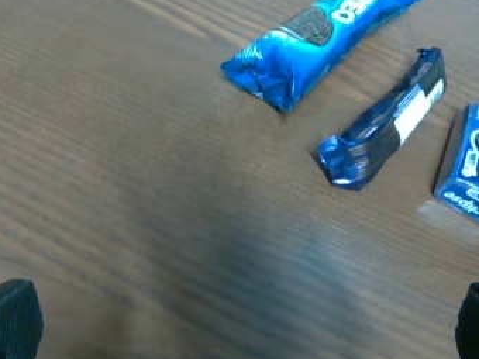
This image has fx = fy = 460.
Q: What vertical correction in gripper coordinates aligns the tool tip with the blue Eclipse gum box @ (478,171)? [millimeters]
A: 59 down
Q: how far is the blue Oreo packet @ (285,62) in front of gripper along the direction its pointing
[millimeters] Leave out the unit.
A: 183
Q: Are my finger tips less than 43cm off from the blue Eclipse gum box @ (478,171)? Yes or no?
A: Yes.
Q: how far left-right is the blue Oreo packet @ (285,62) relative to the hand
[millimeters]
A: 23 to the right
